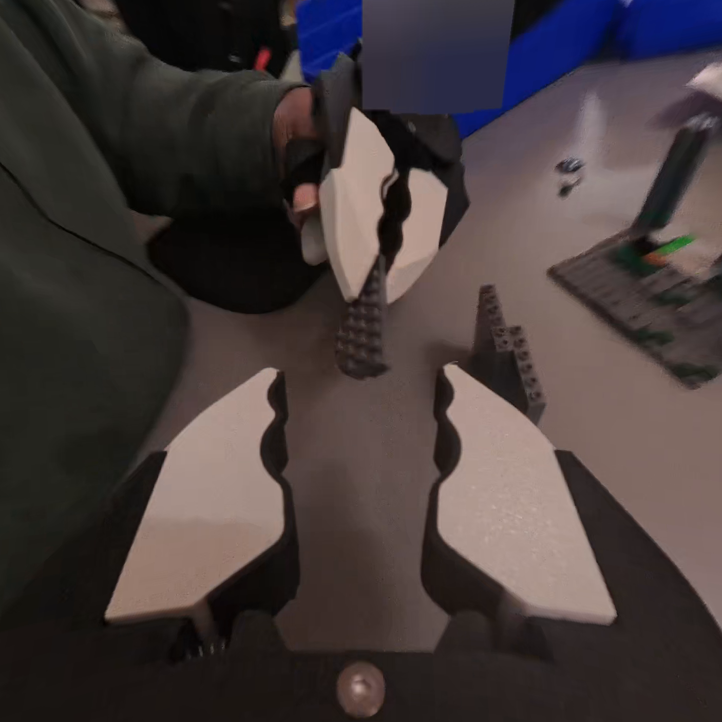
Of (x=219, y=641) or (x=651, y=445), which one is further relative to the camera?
(x=651, y=445)

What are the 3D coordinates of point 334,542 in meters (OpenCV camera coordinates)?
(-0.015, 0.102, 0.222)

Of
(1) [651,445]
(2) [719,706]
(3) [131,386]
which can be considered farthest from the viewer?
(3) [131,386]

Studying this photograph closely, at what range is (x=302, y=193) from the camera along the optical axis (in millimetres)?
223

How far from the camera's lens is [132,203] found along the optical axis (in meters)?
0.411

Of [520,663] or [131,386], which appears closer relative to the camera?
[520,663]

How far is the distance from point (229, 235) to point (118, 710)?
38.8 cm

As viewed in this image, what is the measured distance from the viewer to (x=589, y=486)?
0.265ft

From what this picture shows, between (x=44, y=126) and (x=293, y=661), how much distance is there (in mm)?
358

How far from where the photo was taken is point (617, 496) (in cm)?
21.6

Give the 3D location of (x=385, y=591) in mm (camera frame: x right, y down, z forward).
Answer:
(13, 120, 203)

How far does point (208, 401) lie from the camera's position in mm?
299

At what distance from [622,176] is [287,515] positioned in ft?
1.420

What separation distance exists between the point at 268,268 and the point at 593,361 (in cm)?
25.4

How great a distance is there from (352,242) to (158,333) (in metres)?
0.203

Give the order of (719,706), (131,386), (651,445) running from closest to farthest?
(719,706)
(651,445)
(131,386)

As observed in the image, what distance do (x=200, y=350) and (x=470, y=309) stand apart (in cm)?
21.3

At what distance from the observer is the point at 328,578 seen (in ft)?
0.693

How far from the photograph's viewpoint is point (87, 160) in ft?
0.997

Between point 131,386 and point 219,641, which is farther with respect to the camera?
point 131,386

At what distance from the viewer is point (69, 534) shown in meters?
0.238

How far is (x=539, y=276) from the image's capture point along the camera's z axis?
1.058ft

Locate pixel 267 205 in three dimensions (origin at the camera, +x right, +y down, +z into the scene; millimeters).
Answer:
(-82, -135, 378)
